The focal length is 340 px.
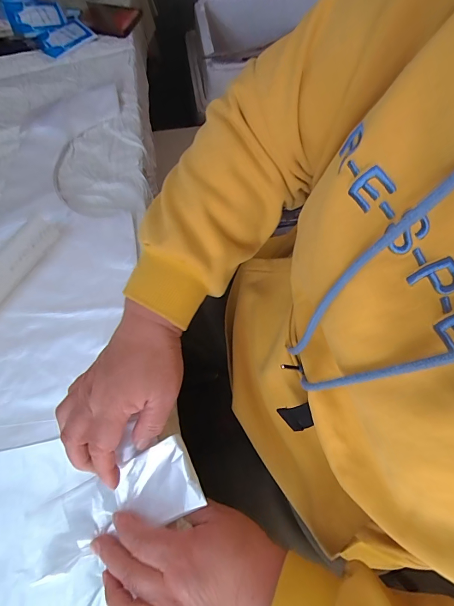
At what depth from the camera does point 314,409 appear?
0.886 feet

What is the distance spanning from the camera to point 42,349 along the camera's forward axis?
381mm

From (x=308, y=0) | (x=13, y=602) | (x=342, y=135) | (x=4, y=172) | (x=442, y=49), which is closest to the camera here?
(x=442, y=49)

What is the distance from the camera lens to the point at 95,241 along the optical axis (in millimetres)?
430

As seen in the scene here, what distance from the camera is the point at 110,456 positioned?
286mm

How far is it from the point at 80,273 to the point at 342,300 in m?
0.317

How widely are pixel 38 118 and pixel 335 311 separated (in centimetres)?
54.2

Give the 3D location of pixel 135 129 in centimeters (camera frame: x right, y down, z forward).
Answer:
(-13.7, -26.0, 51.0)

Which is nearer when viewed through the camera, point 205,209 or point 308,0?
point 205,209

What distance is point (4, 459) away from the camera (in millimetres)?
339

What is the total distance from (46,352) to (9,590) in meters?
0.212

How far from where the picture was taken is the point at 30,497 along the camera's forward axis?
324 millimetres

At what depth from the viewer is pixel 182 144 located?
905 millimetres

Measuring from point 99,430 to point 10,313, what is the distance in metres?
0.209

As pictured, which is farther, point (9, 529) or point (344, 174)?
point (9, 529)

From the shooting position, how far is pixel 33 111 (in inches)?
20.89

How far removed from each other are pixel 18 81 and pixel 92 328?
0.475 metres

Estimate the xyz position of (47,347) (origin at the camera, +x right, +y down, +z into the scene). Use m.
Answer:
(-0.201, 0.049, 0.382)

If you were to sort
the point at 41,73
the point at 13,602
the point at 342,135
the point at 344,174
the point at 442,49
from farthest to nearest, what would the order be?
the point at 41,73 > the point at 13,602 > the point at 342,135 > the point at 344,174 > the point at 442,49

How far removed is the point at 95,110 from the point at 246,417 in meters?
0.489

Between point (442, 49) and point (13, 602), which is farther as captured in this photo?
point (13, 602)

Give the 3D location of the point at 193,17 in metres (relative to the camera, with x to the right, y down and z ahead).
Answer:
(-0.096, -0.806, 0.962)

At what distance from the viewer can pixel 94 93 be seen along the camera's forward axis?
1.719 feet
